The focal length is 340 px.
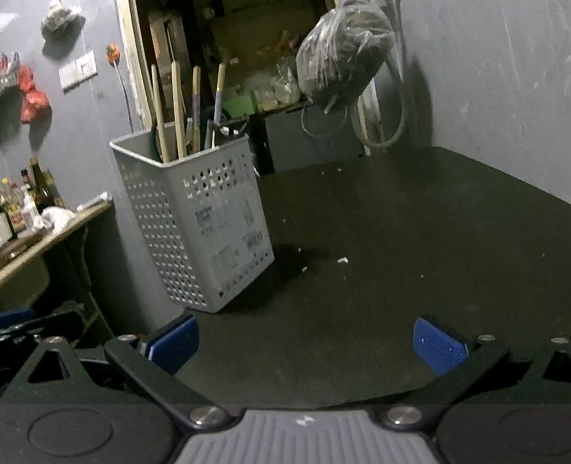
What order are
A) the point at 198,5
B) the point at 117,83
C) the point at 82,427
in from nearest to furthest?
the point at 82,427
the point at 117,83
the point at 198,5

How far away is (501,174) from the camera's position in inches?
19.19

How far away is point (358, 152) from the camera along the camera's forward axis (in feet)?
4.468

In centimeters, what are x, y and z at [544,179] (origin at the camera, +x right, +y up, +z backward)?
(37.8, 7.9, -38.3)

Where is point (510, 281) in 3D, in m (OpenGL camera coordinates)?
(0.190, -0.041, -0.237)

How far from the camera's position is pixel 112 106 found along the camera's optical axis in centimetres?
102.8

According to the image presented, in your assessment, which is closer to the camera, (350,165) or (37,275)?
(350,165)

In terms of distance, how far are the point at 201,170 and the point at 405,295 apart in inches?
7.96

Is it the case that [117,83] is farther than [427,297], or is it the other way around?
[117,83]

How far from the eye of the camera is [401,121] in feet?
3.043

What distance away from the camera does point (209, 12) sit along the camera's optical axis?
1.979 meters

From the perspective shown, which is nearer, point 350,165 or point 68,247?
point 350,165

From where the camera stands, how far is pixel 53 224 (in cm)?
91.3

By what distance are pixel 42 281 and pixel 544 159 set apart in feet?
4.257

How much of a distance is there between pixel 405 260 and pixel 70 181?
128.4 cm

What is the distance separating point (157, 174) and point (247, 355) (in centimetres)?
15.9

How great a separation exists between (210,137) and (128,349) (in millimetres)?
252

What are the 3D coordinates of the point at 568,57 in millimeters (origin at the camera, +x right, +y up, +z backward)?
(335, 215, -254)

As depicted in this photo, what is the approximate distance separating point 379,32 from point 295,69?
159.1cm

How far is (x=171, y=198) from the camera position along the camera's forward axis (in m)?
0.264

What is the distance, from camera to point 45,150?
1.079m

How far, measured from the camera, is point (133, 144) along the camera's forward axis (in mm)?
299

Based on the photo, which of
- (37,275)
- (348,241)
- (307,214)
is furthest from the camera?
(37,275)
